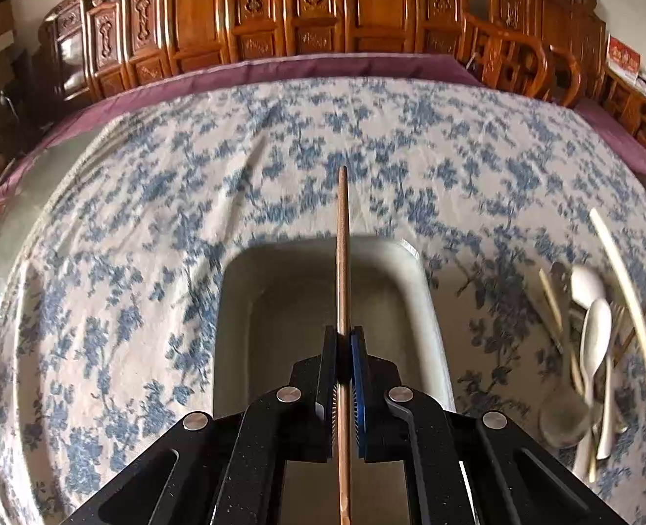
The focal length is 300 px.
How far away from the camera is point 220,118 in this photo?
0.412m

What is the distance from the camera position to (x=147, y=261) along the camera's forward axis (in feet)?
0.847

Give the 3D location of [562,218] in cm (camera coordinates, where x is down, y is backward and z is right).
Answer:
(-5.2, -26.7, 27.8)

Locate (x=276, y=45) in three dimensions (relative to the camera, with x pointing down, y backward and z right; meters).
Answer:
(-0.812, -0.913, -0.192)

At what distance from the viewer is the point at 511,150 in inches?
13.50

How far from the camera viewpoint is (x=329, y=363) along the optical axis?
9.7cm

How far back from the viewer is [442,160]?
32.4cm

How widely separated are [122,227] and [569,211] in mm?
531

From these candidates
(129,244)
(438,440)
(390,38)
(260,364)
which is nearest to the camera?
(438,440)

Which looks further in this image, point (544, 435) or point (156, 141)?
point (156, 141)

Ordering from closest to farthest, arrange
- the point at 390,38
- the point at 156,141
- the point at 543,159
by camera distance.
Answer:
1. the point at 543,159
2. the point at 156,141
3. the point at 390,38

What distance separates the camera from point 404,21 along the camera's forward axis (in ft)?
2.719

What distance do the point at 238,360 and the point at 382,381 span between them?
12.0cm

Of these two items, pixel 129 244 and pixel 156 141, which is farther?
pixel 156 141

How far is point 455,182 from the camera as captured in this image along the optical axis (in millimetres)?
300

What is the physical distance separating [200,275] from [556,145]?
0.545 metres

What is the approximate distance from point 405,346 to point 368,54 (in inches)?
43.07

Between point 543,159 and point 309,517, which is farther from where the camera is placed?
point 543,159

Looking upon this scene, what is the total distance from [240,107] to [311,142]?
6.96 inches

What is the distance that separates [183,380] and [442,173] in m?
0.324

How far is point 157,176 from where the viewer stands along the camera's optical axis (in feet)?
1.102

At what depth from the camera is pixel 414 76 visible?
0.762m

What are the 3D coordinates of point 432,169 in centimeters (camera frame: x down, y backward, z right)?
(-10.6, -31.4, 12.3)
